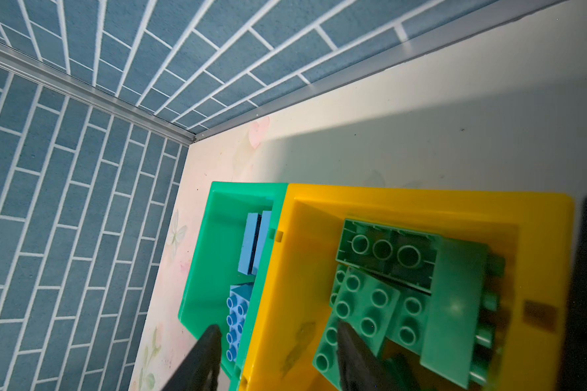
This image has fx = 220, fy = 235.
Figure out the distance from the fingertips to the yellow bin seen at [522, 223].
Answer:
9.5 centimeters
